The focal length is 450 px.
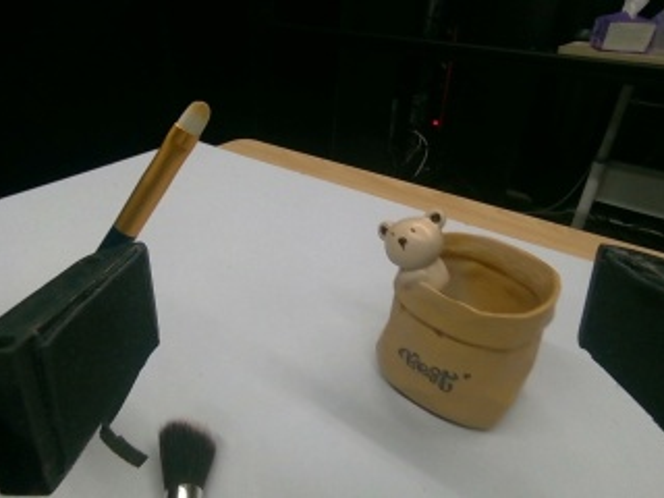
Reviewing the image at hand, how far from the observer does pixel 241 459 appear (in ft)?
0.717

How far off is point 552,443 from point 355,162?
143.9 cm

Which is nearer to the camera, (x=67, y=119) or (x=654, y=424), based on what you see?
(x=654, y=424)

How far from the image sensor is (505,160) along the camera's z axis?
1602 millimetres

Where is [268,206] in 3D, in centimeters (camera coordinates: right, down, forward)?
(-6.3, -4.3, 45.3)

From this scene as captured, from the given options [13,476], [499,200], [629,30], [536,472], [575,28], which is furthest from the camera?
[499,200]

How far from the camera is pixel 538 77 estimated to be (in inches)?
56.46

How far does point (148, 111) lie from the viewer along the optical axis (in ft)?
4.363

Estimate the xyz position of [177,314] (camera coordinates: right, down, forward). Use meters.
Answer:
(-0.106, 0.045, 0.310)

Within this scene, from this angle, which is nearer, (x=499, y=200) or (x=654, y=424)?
(x=654, y=424)

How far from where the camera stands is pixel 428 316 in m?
0.212

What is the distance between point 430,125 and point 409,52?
880 millimetres

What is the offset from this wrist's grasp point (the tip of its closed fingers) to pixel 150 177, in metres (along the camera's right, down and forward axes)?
(-0.060, -0.027, 0.016)

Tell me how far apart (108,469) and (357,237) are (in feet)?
0.852

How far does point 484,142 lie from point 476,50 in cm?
67.5

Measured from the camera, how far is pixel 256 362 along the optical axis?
0.898ft

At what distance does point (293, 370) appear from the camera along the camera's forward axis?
269 mm

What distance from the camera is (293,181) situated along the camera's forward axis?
1.669ft

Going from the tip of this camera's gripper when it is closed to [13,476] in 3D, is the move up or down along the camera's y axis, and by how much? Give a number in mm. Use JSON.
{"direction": "down", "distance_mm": 22}

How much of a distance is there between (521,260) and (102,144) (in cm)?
126.2

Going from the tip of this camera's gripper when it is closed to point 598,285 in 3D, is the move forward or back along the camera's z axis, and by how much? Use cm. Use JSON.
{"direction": "back", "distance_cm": 2.5}

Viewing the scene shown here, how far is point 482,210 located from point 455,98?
1.565 metres

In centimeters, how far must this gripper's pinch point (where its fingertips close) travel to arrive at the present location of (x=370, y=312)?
20.7

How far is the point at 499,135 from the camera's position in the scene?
159.9 centimetres

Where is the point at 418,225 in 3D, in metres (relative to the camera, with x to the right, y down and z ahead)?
(0.040, -0.011, 0.209)

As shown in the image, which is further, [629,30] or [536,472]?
[629,30]

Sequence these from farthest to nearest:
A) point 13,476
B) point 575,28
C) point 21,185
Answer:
1. point 575,28
2. point 21,185
3. point 13,476
